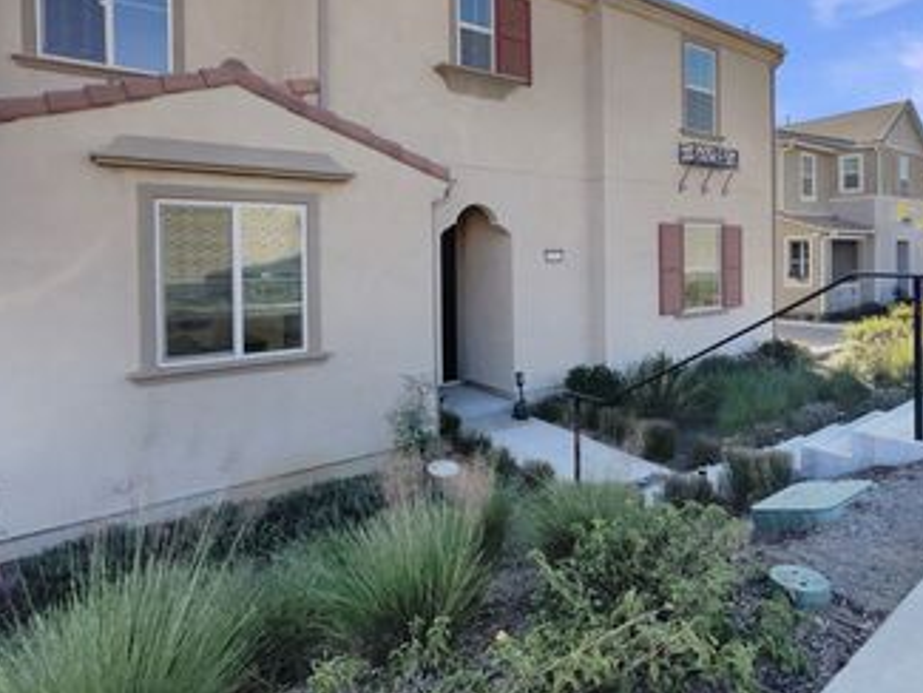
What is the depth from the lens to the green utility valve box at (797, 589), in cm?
326.0
